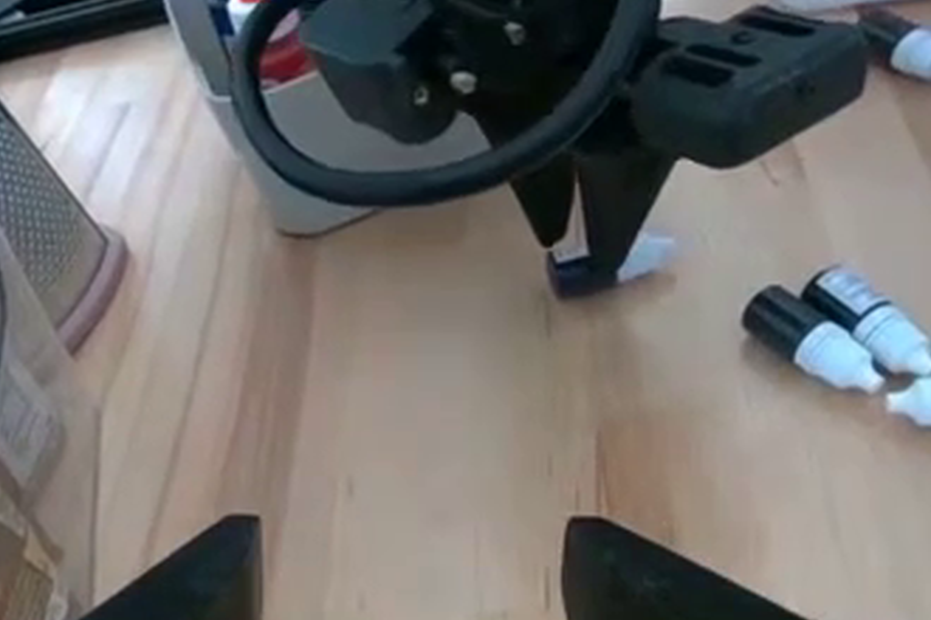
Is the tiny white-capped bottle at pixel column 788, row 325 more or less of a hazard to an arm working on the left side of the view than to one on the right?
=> Less.
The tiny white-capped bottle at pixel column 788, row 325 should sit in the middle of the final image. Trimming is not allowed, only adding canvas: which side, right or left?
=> Right.
